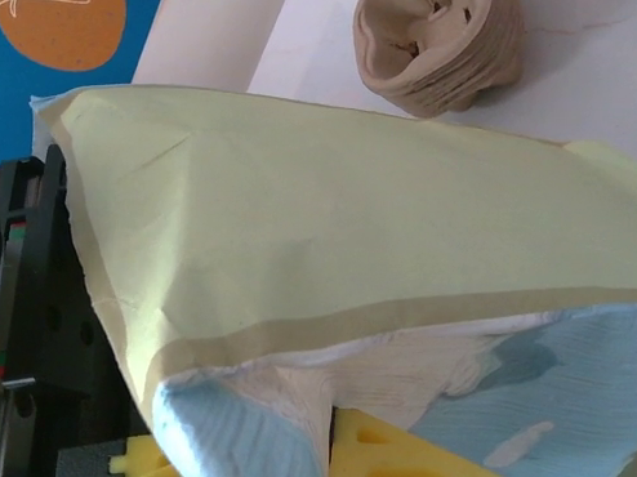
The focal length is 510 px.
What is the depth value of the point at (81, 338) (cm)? 13.3 cm
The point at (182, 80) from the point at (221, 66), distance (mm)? 63 mm
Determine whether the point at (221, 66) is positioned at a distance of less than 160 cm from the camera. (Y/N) Y
